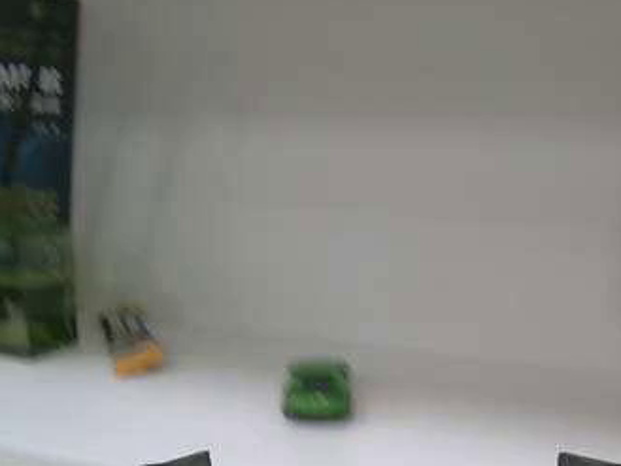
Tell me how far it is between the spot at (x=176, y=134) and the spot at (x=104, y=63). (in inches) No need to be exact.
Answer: 4 in
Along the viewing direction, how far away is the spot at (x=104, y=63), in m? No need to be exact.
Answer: 0.64 m
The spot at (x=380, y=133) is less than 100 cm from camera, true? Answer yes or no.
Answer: Yes
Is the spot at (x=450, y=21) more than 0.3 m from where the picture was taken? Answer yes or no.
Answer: Yes
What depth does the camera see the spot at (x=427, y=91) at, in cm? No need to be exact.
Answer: 52 cm
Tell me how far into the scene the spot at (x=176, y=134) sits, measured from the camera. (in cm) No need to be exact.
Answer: 62 cm
